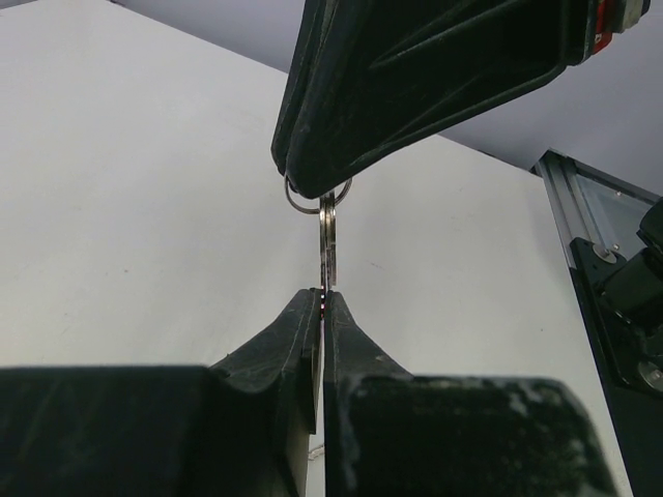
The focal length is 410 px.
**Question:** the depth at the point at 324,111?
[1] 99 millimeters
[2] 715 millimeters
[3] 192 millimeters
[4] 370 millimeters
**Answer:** [1] 99 millimeters

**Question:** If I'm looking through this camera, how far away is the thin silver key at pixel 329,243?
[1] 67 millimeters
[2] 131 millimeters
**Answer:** [2] 131 millimeters

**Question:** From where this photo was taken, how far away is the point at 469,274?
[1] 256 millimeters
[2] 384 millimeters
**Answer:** [2] 384 millimeters

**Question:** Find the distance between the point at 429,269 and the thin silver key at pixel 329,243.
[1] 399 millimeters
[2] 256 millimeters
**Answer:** [2] 256 millimeters

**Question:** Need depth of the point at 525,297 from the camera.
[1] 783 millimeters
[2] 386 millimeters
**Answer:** [2] 386 millimeters

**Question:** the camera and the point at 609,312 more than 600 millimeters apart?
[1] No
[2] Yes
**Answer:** [1] No

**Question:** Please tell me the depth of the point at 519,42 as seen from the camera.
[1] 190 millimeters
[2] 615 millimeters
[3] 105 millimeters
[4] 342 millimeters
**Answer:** [3] 105 millimeters

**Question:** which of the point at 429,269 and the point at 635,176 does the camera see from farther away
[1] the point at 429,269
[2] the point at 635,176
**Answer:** [2] the point at 635,176

